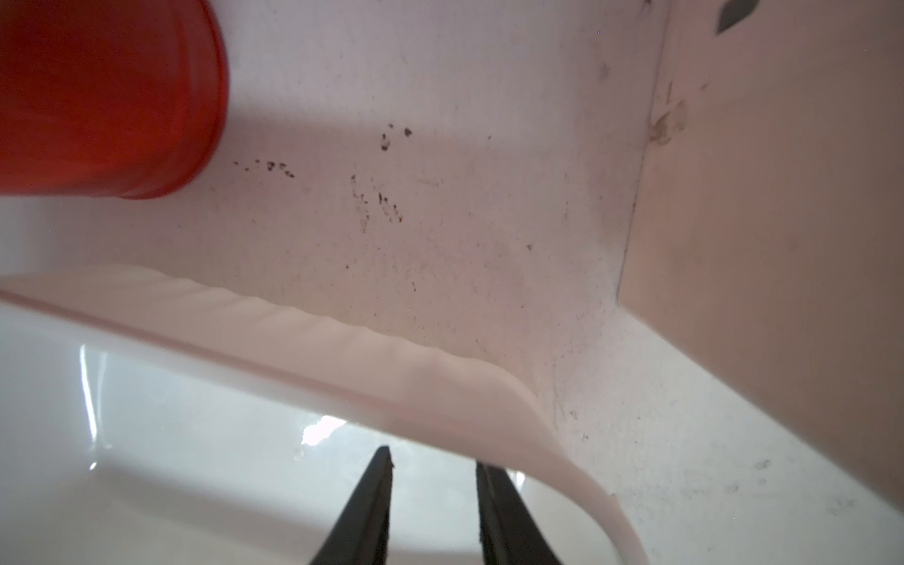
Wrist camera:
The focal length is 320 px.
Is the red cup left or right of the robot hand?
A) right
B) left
B
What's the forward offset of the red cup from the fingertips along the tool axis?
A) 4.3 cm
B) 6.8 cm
A
